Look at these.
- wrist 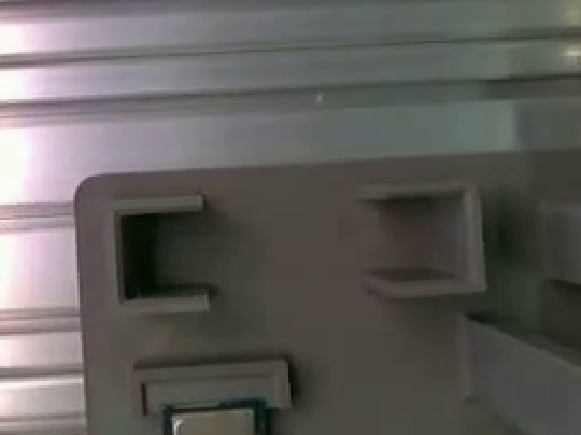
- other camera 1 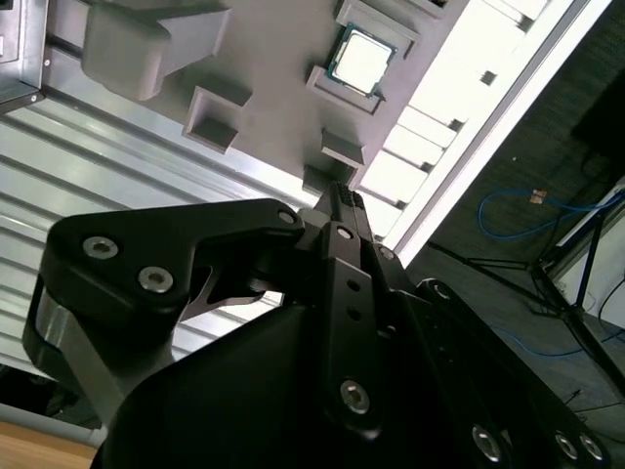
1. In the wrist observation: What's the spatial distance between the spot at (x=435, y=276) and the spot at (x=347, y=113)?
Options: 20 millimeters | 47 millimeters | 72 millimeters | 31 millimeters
72 millimeters
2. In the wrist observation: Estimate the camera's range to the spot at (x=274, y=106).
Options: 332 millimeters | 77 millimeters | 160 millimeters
332 millimeters
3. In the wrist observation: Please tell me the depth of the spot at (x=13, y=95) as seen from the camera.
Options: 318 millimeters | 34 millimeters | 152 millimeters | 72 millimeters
318 millimeters
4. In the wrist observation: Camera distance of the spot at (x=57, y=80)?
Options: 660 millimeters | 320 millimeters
320 millimeters
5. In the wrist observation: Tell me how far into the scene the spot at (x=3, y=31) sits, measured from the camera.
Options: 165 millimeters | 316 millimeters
316 millimeters
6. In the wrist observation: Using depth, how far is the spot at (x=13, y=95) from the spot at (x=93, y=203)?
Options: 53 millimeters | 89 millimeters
53 millimeters
